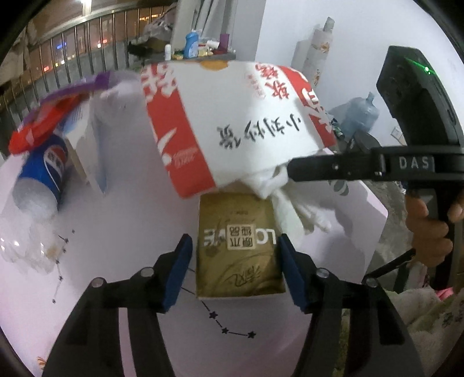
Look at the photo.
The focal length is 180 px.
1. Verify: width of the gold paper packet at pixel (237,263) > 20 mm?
yes
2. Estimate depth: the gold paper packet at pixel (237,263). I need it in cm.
roughly 10.4 cm
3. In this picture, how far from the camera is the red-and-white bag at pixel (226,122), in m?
roughly 0.136 m
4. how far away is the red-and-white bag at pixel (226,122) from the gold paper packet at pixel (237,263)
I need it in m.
roughly 0.106 m
